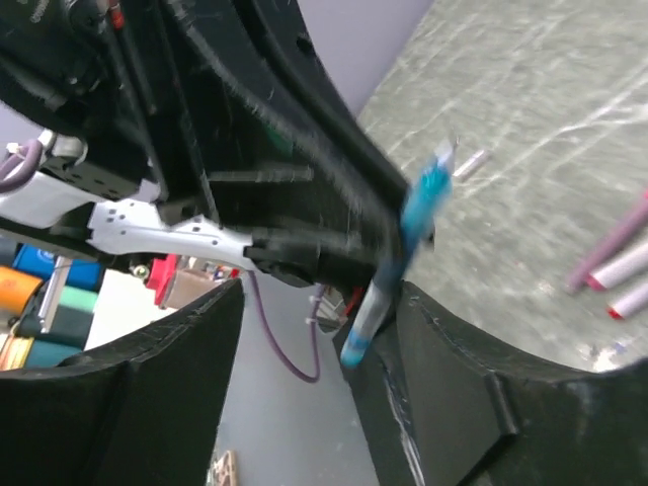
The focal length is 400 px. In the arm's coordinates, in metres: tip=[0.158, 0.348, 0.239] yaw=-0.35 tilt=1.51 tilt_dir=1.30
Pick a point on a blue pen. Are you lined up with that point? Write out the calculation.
Blue pen: pixel (426, 197)
Going straight down, the gripper lands at: (610, 382)
Offset right in the picture ≈ 0.063 m, ignoring height (the point only appears left of the landing spot because of the viewpoint)
Offset up in the picture ≈ 0.000 m
Picture right, in the arm's axes = (cos(yaw), sin(yaw)) = (cos(-0.35), sin(-0.35)) = (0.939, -0.343)
Picture up, in the arm's axes = (-sin(yaw), cos(yaw)) = (0.343, 0.939)
Move = offset right · picture right + offset up · picture up = 0.063 · (0.939, -0.343) + 0.000 · (0.343, 0.939) = (0.059, -0.022) m
Target = tip + move = (0.158, 0.348) + (0.059, -0.022) = (0.217, 0.326) m
Length of the move = √(0.059² + (-0.022)²) = 0.063 m
Lined up (within 0.02 m)? 0.063 ≥ 0.02, so no
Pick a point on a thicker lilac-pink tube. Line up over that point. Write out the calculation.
Thicker lilac-pink tube: pixel (631, 227)
Going straight down, the gripper lands at: (610, 382)
Offset right in the picture ≈ 0.050 m
Offset up in the picture ≈ 0.093 m
Picture right, in the arm's axes = (cos(yaw), sin(yaw)) = (cos(-0.35), sin(-0.35)) = (0.939, -0.343)
Picture up, in the arm's axes = (-sin(yaw), cos(yaw)) = (0.343, 0.939)
Move = offset right · picture right + offset up · picture up = 0.050 · (0.939, -0.343) + 0.093 · (0.343, 0.939) = (0.079, 0.070) m
Target = tip + move = (0.158, 0.348) + (0.079, 0.070) = (0.237, 0.418) m
Length of the move = √(0.079² + 0.070²) = 0.106 m
Lined up already (within 0.02 m)? 0.106 ≥ 0.02, so no
